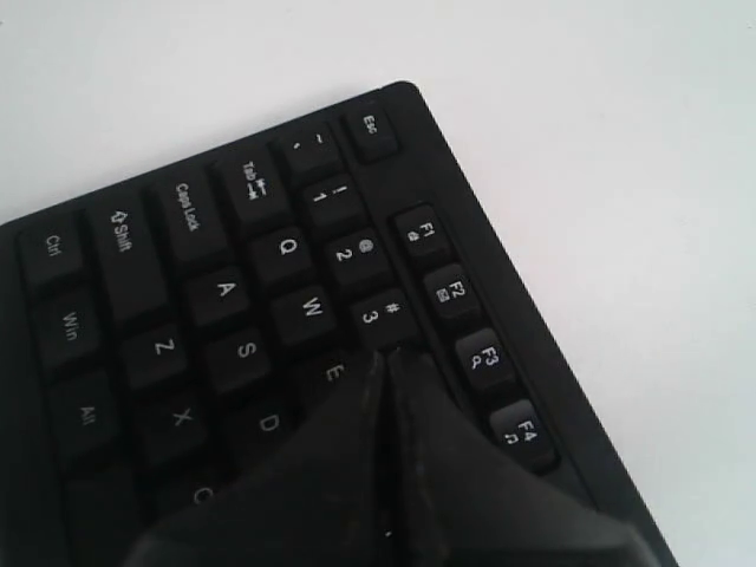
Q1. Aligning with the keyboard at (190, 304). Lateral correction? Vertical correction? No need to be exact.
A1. 2 inches to the left and 0 inches up

